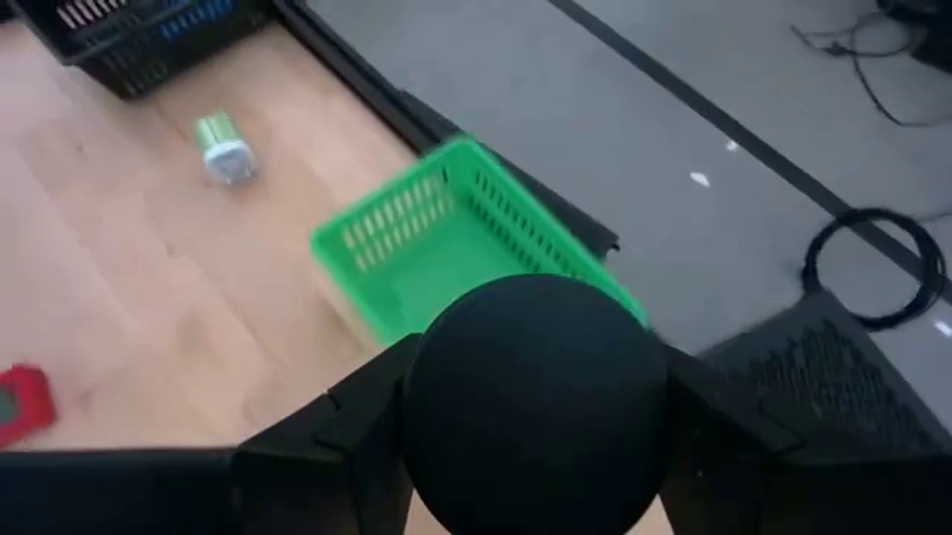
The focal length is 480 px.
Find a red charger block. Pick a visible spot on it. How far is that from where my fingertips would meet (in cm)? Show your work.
Where the fingertips would meet: at (525, 351), depth ≈ 10.9 cm
Red charger block: at (27, 413), depth ≈ 25.4 cm
Ahead = object depth − fingertip depth = 25.4 − 10.9 = 14.5 cm
Right of the fingertips ≈ -25.0 cm
Down from the fingertips ≈ 5.8 cm
Distance = √(ahead² + right² + down²) = √(14.5² + (-25.0)² + 5.8²) = 29.5 cm
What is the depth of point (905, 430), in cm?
55.2
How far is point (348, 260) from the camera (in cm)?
27.1
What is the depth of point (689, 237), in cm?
127.7
